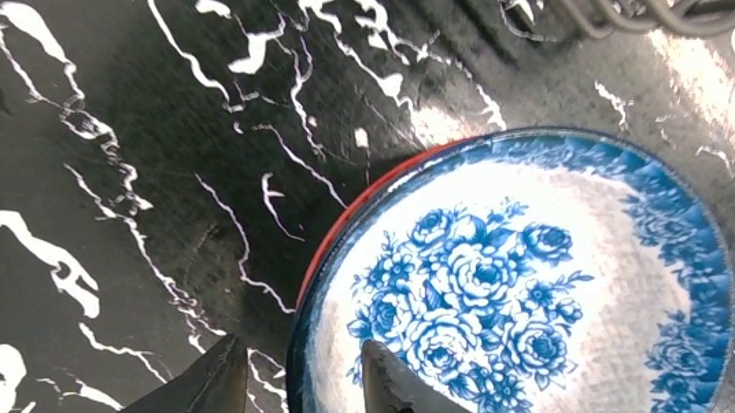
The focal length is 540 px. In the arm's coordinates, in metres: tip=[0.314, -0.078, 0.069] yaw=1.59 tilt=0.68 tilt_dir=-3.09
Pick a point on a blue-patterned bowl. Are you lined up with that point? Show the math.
Blue-patterned bowl: pixel (540, 269)
Spot straight below the gripper: (308, 335)
Offset right in the picture ≈ 0.073 m
Offset up in the picture ≈ 0.019 m
Picture right, in the arm's axes = (cos(yaw), sin(yaw)) = (cos(1.59), sin(1.59)) = (-0.019, 1.000)
Picture up, in the arm's axes = (-sin(yaw), cos(yaw)) = (-1.000, -0.019)
Move = offset right · picture right + offset up · picture up = 0.073 · (-0.019, 1.000) + 0.019 · (-1.000, -0.019) = (-0.020, 0.073) m
Goal = tip + move = (0.314, -0.078) + (-0.020, 0.073) = (0.294, -0.005) m
Distance to move = √((-0.020)² + 0.073²) = 0.076 m
Lined up (within 0.02 m)? 0.076 ≥ 0.02, so no
